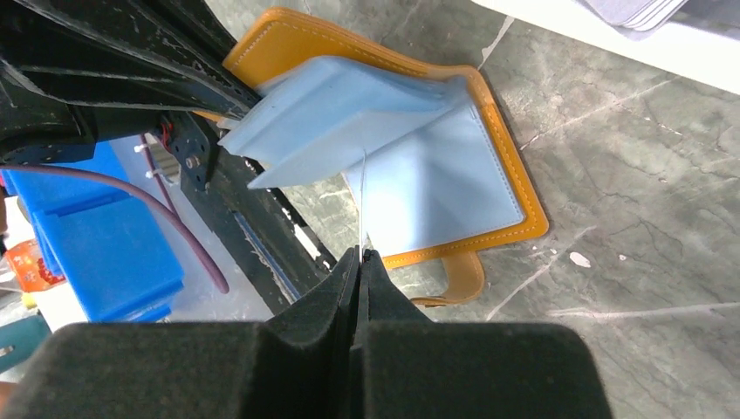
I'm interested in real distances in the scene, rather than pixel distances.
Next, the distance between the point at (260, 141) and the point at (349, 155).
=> approx 4.2 cm
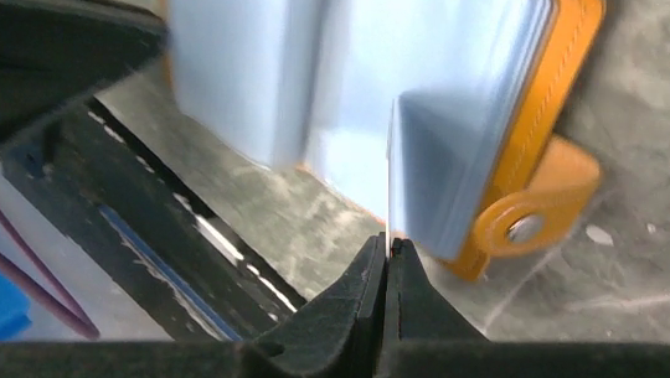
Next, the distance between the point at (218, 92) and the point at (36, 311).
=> approx 38.8 cm
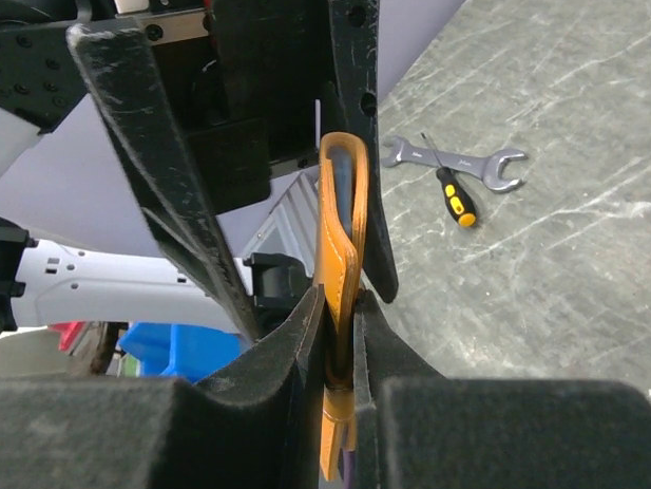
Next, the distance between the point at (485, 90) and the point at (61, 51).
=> approx 44.3 cm
